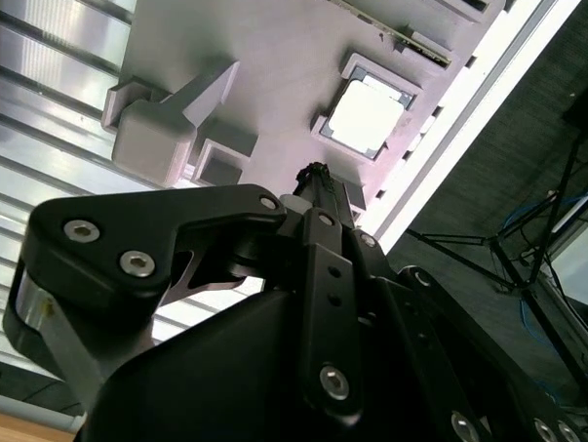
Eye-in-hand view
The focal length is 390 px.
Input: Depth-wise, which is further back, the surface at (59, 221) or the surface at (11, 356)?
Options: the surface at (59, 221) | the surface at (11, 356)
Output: the surface at (11, 356)
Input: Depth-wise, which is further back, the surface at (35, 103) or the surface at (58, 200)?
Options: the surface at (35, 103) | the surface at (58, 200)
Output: the surface at (35, 103)
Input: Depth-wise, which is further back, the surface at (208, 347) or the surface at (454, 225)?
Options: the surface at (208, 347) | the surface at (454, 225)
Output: the surface at (454, 225)
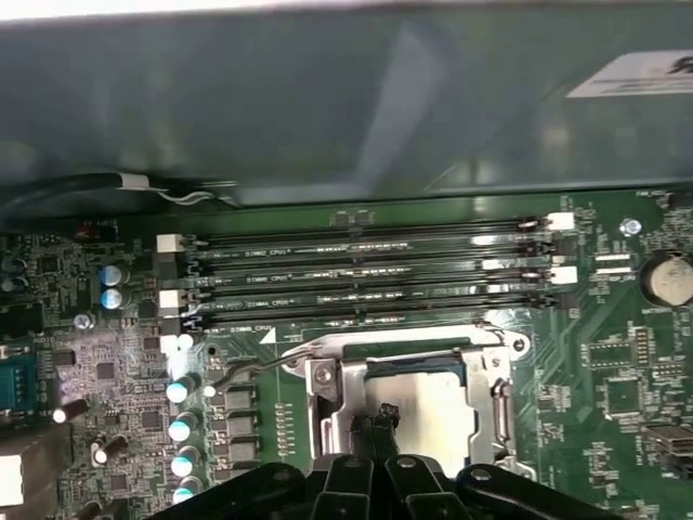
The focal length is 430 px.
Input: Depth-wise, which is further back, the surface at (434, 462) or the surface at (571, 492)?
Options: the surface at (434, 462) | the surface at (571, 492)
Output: the surface at (571, 492)
